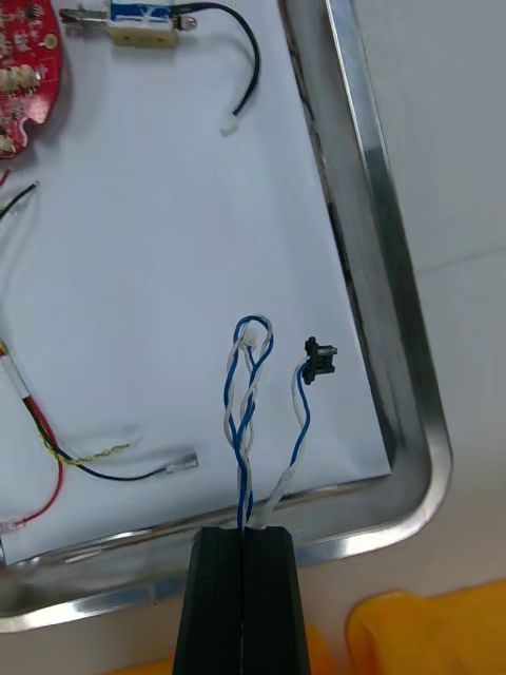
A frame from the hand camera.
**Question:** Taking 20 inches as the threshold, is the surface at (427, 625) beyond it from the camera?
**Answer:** no

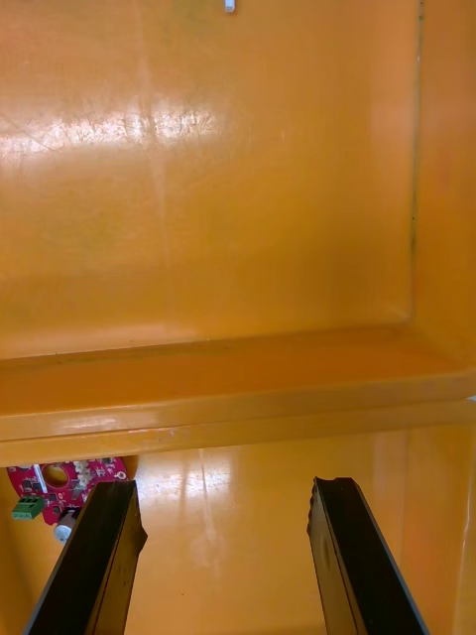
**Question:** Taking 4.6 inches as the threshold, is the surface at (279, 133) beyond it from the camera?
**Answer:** yes

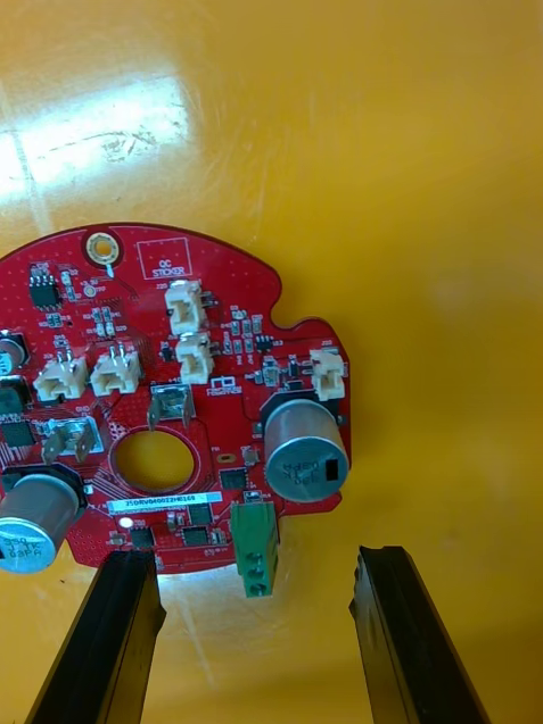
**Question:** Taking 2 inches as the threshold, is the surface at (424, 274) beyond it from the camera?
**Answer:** yes

